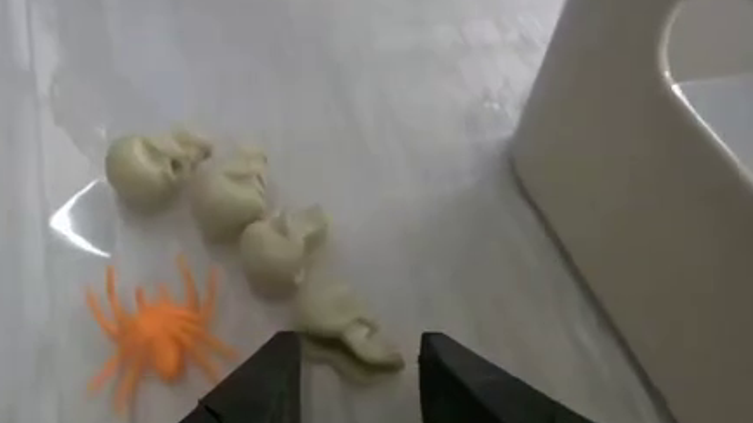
how far ahead of the gripper tips is the grey rectangular tray at x=670, y=255 along its axis
=> Roughly 0.5cm.
pointing line of jaws within 2.5cm of the grey rectangular tray at x=670, y=255
=> No.
